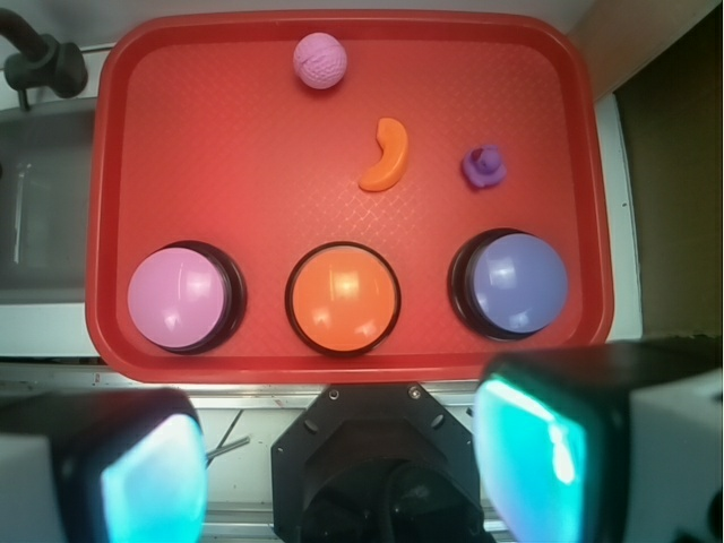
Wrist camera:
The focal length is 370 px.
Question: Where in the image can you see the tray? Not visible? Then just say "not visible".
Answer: (227, 148)

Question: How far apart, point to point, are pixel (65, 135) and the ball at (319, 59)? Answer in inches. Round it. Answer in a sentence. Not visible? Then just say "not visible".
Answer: The real-world distance between pixel (65, 135) and the ball at (319, 59) is approximately 9 in.

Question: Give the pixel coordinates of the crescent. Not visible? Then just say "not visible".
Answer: (387, 156)

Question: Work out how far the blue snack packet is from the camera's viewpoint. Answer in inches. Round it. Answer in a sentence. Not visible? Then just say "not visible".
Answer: not visible

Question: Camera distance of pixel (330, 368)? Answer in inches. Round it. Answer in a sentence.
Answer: Pixel (330, 368) sits 11 in from the camera.

